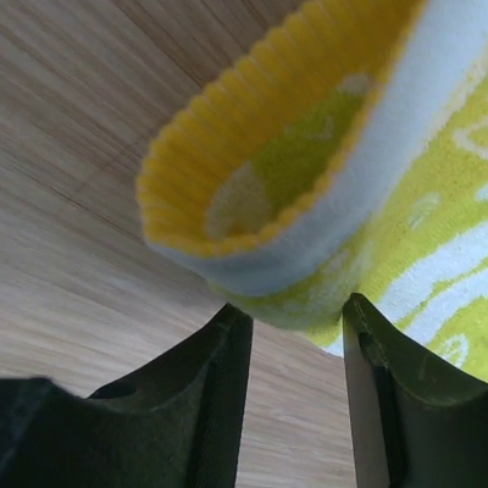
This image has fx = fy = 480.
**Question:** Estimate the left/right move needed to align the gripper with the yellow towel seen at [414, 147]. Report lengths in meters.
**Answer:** 0.030 meters right

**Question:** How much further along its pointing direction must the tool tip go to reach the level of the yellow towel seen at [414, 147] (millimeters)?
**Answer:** 16 millimeters

